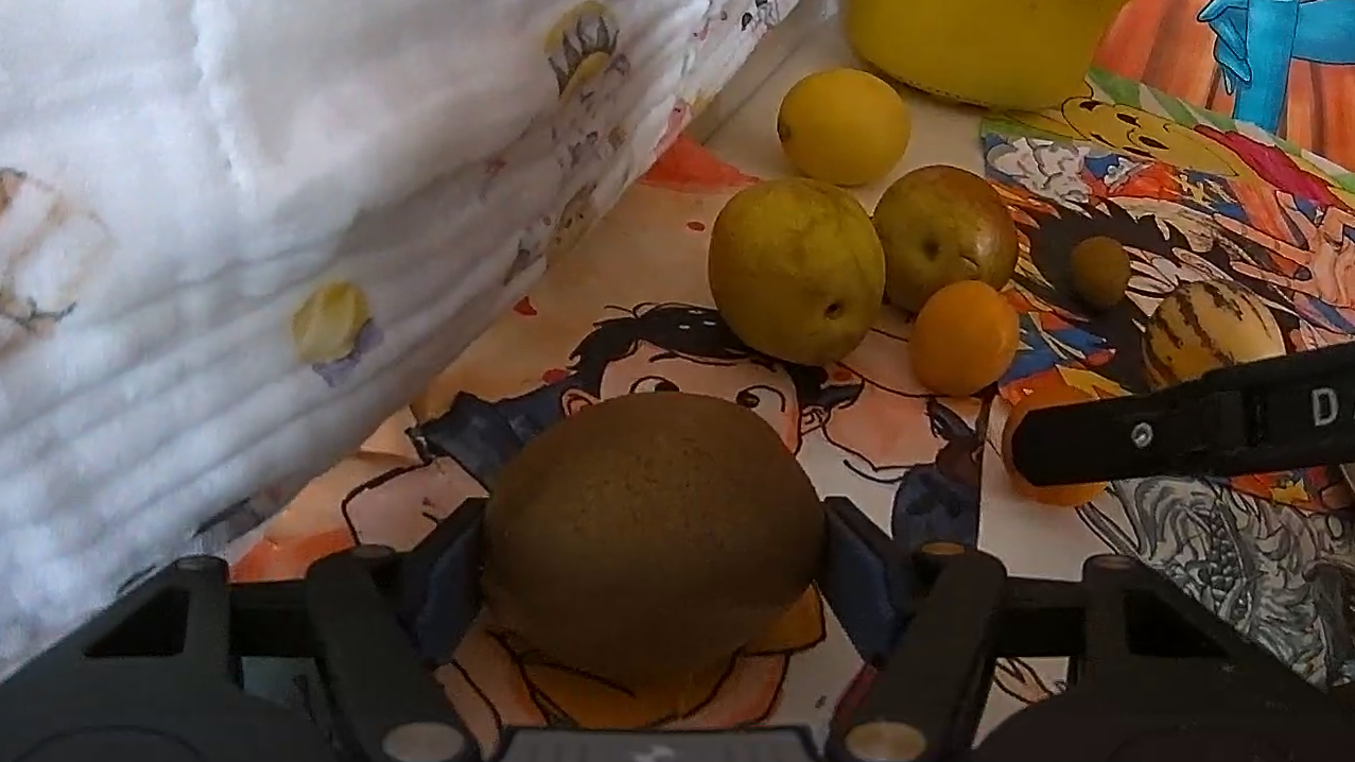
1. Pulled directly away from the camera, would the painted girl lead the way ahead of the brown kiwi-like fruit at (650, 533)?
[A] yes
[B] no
[A]
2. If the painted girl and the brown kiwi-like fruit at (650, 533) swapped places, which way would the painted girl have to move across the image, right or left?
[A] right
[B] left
[B]
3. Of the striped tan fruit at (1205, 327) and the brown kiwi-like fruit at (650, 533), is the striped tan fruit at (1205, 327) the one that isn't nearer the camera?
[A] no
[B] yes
[B]
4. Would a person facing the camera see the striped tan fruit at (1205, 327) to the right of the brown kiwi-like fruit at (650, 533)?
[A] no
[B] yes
[A]
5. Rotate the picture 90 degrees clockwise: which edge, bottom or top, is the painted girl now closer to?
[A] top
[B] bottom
[B]
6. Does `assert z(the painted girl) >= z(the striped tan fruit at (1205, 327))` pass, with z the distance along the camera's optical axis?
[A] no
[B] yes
[B]
